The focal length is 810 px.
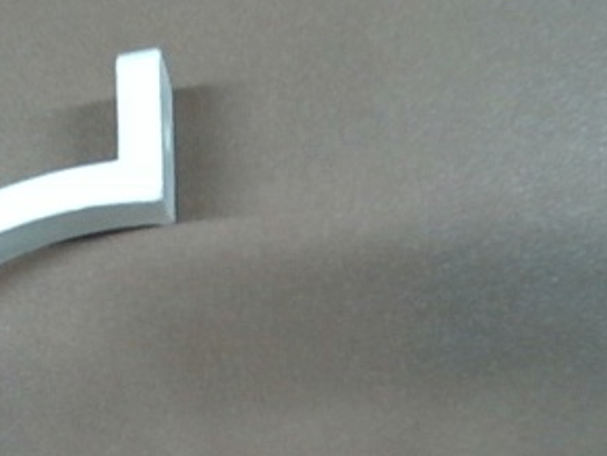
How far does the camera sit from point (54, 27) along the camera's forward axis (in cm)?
15.4

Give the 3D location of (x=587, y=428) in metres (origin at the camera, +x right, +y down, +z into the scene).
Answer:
(0.055, 0.039, 0.160)

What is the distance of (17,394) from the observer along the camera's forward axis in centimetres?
14.8

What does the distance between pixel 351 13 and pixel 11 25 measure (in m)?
0.064

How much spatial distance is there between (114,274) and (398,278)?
0.054 metres

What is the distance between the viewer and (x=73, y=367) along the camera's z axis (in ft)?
0.490

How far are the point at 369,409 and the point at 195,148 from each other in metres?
0.060

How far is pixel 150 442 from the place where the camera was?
0.150m

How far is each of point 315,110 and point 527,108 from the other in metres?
0.040

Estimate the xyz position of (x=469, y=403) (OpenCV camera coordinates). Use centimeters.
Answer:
(3.2, 3.4, 15.8)

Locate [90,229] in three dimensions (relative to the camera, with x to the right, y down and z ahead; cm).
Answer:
(-3.9, 0.0, 14.3)

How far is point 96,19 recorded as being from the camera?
155 mm

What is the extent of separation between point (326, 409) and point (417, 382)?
1.8 centimetres

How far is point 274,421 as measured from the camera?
0.153 meters

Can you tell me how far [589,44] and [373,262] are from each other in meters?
0.057

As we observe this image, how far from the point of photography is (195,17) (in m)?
0.157

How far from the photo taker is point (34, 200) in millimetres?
126

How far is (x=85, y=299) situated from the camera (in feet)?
0.494
